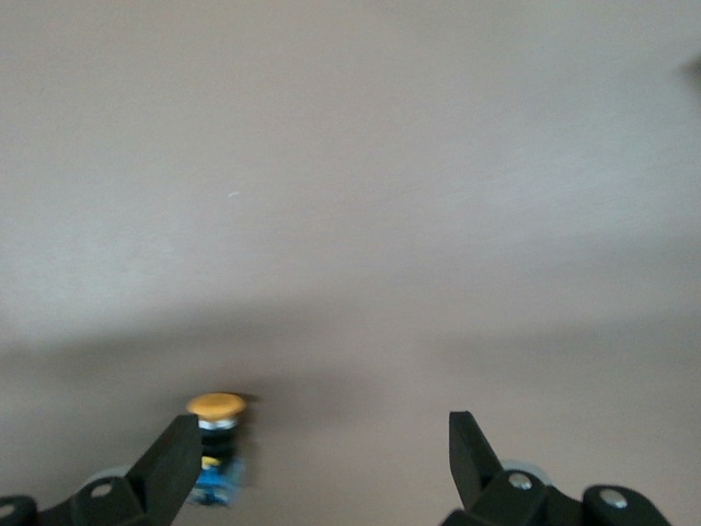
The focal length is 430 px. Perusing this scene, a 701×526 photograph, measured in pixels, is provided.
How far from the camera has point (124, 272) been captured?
0.343 m

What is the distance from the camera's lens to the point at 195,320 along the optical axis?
0.342 metres

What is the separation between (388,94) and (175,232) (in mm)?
201

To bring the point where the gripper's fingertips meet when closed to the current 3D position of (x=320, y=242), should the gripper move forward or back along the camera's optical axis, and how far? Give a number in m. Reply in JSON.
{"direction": "forward", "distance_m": 0.172}

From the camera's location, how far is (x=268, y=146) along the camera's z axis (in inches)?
13.15

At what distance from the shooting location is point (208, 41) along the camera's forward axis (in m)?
0.333

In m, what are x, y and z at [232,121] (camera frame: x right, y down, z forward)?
(-0.095, -0.114, 0.334)

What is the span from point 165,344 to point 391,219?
209 millimetres

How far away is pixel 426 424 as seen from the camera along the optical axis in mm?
337

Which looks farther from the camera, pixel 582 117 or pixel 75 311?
pixel 75 311

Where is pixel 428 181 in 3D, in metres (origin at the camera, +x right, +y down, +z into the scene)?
(0.059, -0.065, 0.331)

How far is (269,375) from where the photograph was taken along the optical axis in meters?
0.341

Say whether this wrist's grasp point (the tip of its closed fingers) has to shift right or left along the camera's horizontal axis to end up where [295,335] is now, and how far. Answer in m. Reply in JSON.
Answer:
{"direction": "left", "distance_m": 0.036}

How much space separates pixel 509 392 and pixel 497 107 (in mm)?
222

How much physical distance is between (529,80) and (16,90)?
0.409 m

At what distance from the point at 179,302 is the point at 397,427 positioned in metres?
0.202

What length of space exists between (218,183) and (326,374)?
0.575 ft

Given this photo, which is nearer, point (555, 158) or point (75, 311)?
point (555, 158)

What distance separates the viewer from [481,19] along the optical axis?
32.4 centimetres

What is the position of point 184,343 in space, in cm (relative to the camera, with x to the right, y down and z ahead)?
(-13.7, 6.4, 34.3)

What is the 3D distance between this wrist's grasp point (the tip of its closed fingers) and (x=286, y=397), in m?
0.189

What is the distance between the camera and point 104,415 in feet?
1.145

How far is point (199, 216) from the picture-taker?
1.111 ft

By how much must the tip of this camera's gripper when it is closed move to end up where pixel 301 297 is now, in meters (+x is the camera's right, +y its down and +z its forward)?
(-0.030, -0.034, 0.174)
